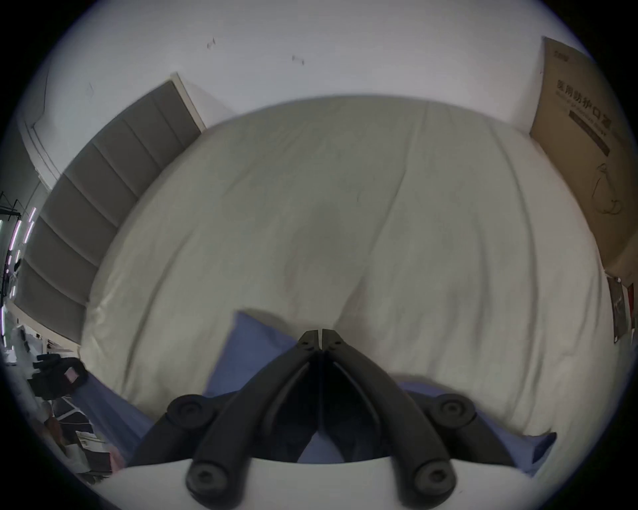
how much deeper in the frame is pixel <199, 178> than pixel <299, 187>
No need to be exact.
0.11 m
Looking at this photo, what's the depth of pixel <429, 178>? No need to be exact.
0.23 m
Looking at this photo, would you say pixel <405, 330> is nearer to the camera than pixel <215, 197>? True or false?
true
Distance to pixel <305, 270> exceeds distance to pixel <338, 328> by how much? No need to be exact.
0.04 m
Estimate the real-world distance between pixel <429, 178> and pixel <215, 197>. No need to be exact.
0.36 m
